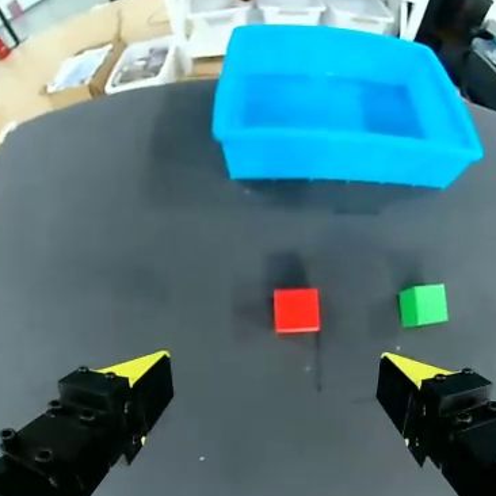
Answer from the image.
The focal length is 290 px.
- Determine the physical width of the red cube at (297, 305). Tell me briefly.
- Close to 31 mm.
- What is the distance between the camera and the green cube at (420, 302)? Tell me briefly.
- Roughly 197 mm.
